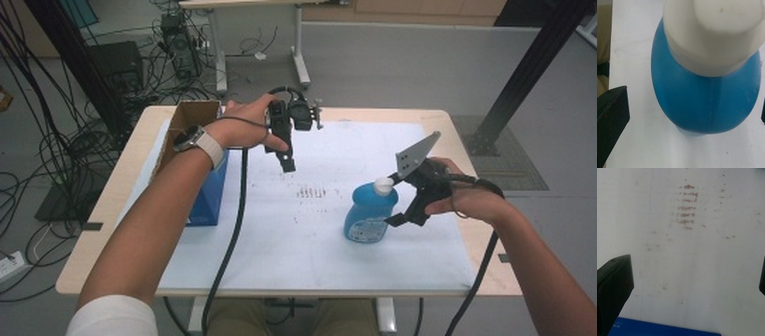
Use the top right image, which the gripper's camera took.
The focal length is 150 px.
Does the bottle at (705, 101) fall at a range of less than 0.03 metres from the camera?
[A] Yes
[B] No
B

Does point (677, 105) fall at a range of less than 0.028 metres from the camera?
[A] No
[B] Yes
A

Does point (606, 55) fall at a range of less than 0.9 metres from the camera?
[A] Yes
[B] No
A

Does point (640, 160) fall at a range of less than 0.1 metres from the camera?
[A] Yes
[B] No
B

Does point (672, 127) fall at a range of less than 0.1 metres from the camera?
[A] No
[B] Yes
A

